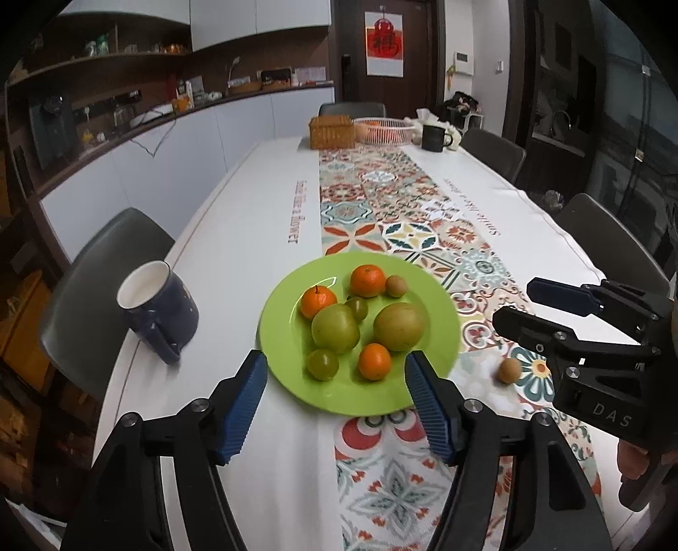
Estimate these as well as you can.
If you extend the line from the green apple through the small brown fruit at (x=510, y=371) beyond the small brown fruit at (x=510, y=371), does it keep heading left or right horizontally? right
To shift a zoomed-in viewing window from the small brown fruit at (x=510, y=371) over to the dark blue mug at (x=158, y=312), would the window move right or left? left
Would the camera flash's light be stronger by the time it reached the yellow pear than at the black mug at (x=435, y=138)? yes
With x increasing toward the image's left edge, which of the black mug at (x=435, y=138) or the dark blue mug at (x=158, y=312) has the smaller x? the black mug
